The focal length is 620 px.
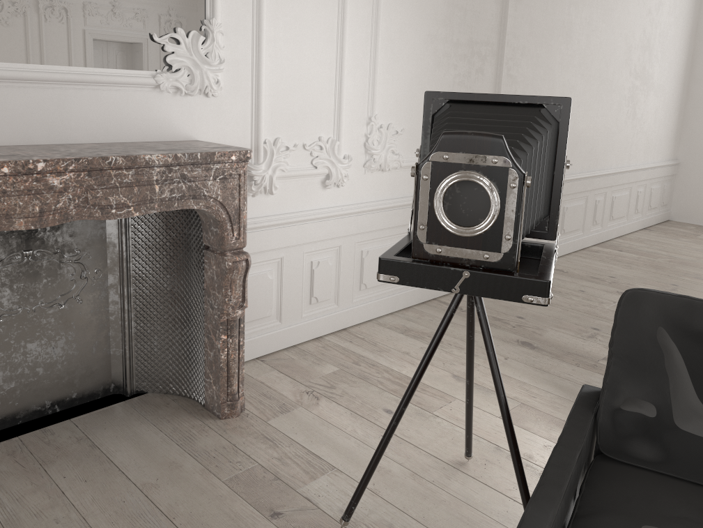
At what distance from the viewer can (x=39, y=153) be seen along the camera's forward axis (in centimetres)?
220

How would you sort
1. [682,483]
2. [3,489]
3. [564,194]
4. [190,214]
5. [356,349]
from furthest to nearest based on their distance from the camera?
1. [564,194]
2. [356,349]
3. [190,214]
4. [3,489]
5. [682,483]

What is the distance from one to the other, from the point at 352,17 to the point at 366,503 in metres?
2.57

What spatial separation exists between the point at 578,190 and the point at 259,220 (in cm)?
390

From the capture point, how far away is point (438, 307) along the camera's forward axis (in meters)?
4.51

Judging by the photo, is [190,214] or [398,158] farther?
[398,158]

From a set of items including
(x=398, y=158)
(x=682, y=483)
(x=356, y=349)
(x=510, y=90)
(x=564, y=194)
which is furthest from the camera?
(x=564, y=194)

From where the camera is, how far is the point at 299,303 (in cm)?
370

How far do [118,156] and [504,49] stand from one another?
3362mm

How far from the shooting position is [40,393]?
2839 millimetres

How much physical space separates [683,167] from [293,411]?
7.11 m

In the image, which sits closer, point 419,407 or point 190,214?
point 190,214

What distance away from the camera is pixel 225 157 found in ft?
8.34

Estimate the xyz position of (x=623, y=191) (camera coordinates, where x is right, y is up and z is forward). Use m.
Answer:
(3.08, 0.82, 6.94)

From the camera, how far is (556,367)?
142 inches

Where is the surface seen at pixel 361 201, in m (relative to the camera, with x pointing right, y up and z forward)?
(0.07, 0.40, 3.90)

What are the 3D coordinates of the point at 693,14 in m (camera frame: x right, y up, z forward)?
(4.24, 3.08, 7.40)

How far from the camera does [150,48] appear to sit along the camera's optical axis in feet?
8.84

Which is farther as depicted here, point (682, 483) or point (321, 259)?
point (321, 259)

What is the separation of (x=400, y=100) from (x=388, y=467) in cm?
233

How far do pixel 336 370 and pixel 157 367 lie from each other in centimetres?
95

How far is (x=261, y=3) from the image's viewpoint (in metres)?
3.01

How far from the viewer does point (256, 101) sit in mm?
3141
